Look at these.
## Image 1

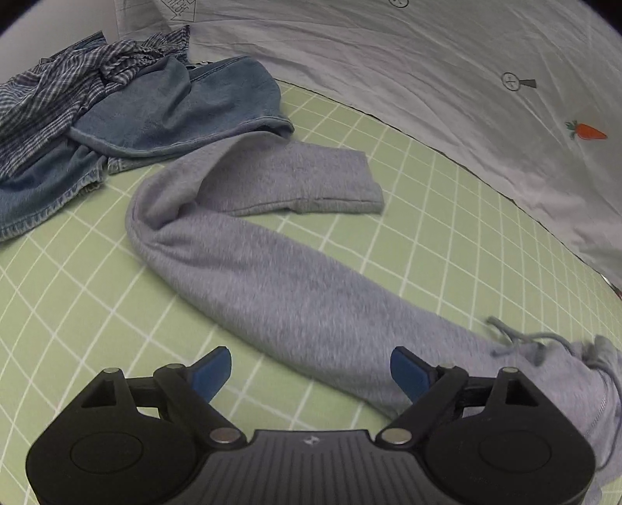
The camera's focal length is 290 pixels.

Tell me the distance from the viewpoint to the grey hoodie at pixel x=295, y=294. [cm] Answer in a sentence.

It's roughly 20.0 cm from the lens.

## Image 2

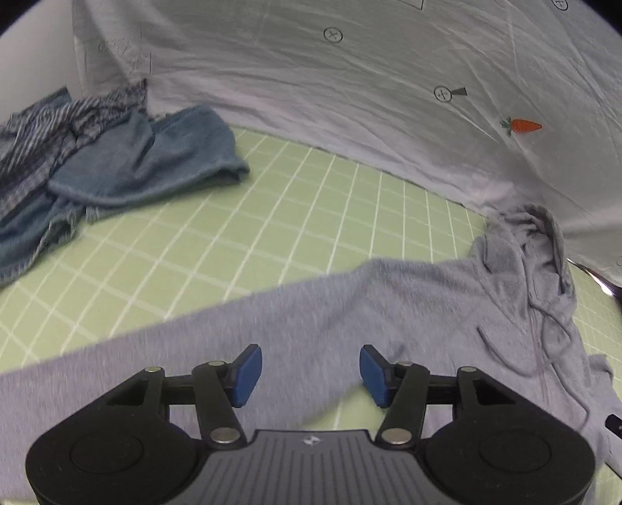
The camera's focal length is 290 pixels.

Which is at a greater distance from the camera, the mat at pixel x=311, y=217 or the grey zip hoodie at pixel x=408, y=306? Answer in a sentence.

The mat is deeper.

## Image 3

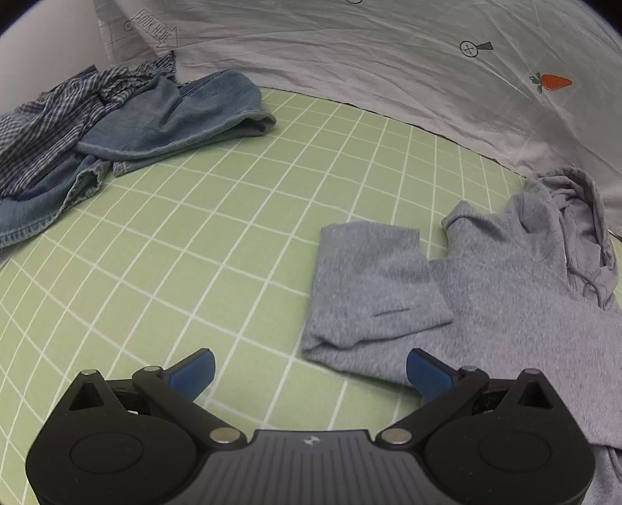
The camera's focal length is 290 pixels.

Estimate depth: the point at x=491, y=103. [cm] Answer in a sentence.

It's about 32.2 cm away.

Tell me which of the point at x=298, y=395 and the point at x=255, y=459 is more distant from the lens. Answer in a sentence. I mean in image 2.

The point at x=298, y=395 lies farther out.

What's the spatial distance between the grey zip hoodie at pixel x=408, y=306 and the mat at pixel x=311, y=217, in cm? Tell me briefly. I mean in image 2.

Roughly 14.2 cm in a straight line.

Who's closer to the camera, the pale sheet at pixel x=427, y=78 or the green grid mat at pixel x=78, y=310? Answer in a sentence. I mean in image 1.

The green grid mat sits closer.

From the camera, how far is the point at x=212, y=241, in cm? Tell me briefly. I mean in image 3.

Close to 22.9 cm.

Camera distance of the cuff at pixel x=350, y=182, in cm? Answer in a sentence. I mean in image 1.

It's about 26.7 cm away.

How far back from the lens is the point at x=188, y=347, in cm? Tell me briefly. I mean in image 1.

About 18.4 cm.

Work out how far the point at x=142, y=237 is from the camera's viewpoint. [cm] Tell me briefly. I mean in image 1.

Estimated at 18.6 cm.

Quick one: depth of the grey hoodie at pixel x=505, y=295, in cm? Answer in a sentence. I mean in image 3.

I'd estimate 19.9 cm.

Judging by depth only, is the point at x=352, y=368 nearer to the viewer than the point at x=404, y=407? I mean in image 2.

no

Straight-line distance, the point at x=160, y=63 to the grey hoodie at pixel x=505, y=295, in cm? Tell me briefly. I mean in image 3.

Estimated: 68.5 cm.

